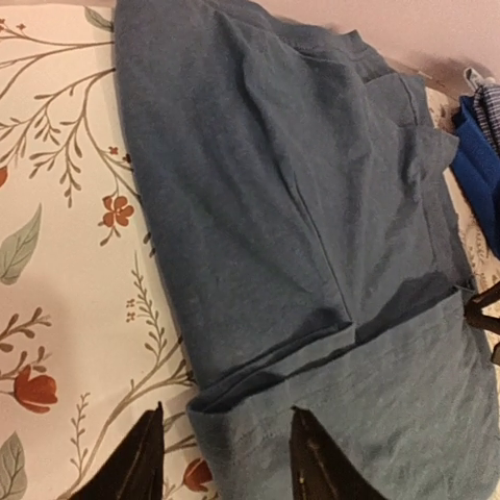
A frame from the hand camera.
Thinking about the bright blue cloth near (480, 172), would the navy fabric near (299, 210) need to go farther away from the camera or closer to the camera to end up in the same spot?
farther
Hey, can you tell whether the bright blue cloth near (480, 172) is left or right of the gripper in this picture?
right
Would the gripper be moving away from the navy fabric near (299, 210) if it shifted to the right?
no
